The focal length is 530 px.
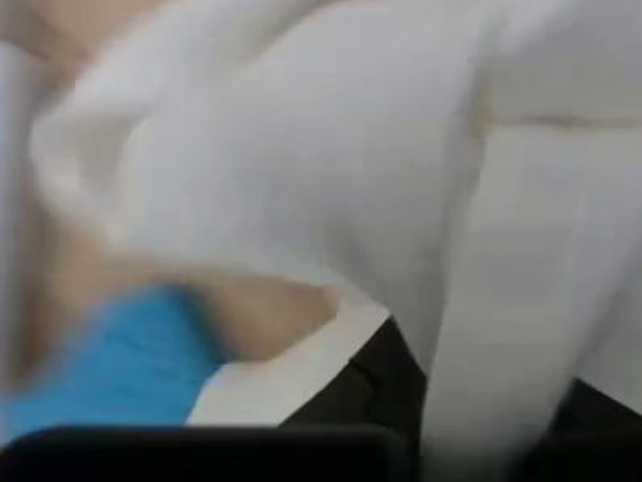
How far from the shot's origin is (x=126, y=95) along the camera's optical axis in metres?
0.204

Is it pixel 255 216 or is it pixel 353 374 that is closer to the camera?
pixel 353 374

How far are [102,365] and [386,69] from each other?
15.7cm

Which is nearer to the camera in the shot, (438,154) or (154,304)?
(438,154)

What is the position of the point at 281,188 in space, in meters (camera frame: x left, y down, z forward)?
(0.013, -0.017, 0.180)

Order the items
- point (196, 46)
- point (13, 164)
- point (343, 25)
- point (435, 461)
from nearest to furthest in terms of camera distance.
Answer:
point (435, 461) < point (343, 25) < point (196, 46) < point (13, 164)

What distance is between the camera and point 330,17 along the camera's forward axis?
0.174 meters

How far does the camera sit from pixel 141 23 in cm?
21.3

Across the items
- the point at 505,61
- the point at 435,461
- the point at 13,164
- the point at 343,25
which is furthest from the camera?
the point at 13,164

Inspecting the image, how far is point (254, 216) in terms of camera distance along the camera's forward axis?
18.8 centimetres

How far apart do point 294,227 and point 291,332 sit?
4.3 cm

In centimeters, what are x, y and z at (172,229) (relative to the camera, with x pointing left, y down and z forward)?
(5.4, -0.4, 20.5)

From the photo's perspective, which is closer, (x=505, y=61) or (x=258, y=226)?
(x=505, y=61)

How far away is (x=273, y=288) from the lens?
0.665ft

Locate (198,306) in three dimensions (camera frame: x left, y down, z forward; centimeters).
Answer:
(4.7, 2.5, 21.4)

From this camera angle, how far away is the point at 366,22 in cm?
16.9

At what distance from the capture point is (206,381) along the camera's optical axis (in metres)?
0.206

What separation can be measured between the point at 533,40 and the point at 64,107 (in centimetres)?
17.3

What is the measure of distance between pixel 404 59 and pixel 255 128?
54mm

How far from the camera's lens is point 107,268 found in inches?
9.09

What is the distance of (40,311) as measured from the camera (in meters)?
0.241

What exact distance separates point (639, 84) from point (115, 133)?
0.593 feet
